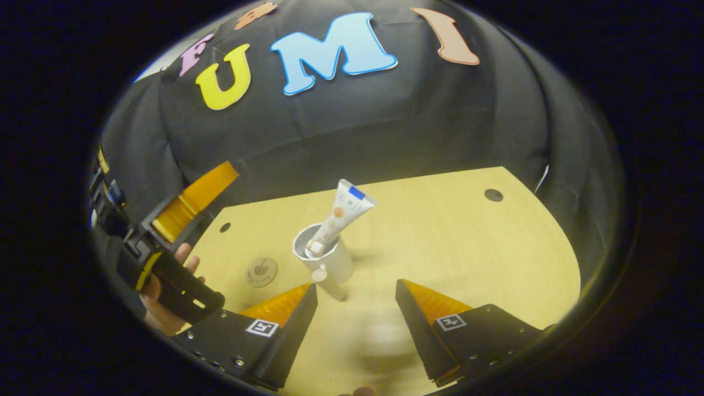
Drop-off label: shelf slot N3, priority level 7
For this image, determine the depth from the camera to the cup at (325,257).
about 23 centimetres
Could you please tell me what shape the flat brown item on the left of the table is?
It is round, like a disc.
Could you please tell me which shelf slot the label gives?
Shelf slot N3.
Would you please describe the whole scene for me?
A light wooden table stands in front of a dark cloth backdrop decorated with large colourful letters. On the table are a white cup with a tube standing in it and a flat brown disc. Black and orange gripper fingers reach in from the bottom, and another similar gripper is visible at the left with a hand near it.
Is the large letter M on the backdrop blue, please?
Yes, it is light blue.
